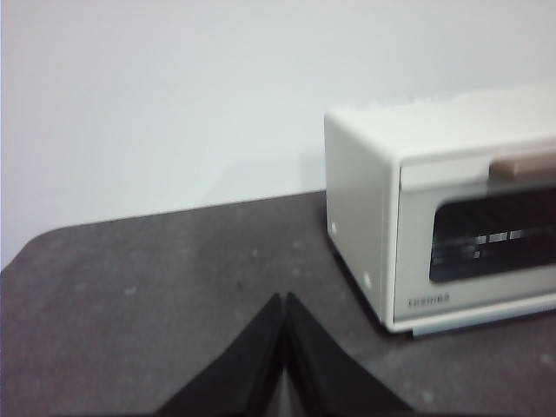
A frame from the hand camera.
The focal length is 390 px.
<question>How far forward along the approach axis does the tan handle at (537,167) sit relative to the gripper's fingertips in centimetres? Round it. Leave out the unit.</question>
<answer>18</answer>
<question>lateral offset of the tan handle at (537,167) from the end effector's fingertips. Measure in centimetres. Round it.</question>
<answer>19 right</answer>
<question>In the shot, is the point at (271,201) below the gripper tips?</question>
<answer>no</answer>
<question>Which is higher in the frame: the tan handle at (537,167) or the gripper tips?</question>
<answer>the tan handle at (537,167)</answer>
